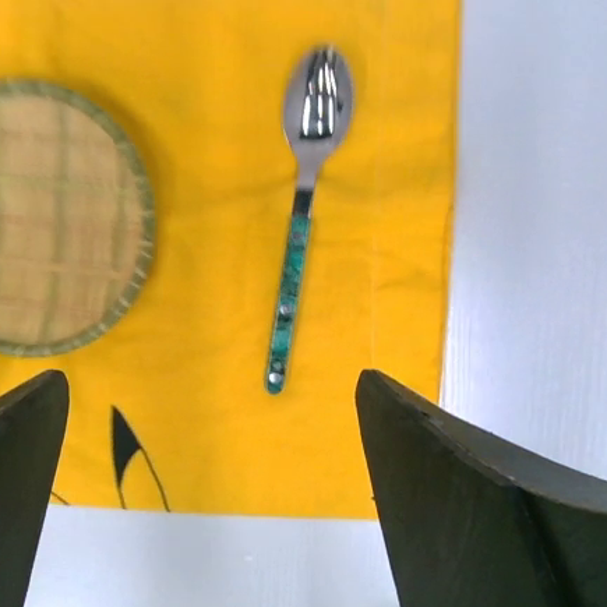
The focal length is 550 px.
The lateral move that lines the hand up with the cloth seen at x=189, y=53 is 18 millimeters to the left.
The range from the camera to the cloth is 343 millimeters.
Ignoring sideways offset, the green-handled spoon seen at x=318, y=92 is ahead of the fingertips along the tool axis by 221 millimeters.
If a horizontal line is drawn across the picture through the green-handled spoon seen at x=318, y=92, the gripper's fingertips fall below it.
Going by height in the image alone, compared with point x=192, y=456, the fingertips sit higher.
